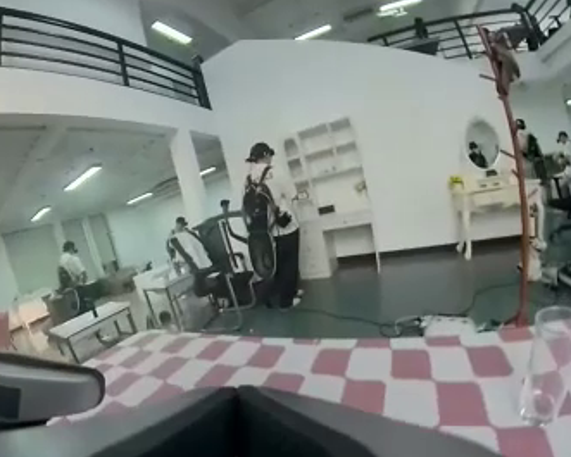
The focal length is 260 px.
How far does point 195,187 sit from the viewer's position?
3.372 m

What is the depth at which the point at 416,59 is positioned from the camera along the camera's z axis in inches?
120.17

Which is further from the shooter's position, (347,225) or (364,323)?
(347,225)

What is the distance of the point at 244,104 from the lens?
12.618 ft

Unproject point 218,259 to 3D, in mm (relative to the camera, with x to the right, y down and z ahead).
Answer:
(-728, 335, 2755)

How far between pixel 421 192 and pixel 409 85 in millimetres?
1371

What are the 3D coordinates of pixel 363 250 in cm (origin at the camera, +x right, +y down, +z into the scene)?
(108.8, 30.0, 364.5)

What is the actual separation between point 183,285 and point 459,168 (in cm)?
371.0

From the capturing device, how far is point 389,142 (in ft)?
10.858

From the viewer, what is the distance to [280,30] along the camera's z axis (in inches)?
262.61

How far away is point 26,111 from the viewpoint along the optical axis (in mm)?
1466

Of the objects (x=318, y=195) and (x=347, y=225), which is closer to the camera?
(x=347, y=225)

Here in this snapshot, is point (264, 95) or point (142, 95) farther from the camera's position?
point (264, 95)

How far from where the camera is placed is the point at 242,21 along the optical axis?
19.408 ft

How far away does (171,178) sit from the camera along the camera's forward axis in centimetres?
534.2

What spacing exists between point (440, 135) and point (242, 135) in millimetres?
2750

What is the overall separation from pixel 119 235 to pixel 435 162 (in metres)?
6.074

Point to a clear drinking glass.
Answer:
(551, 361)
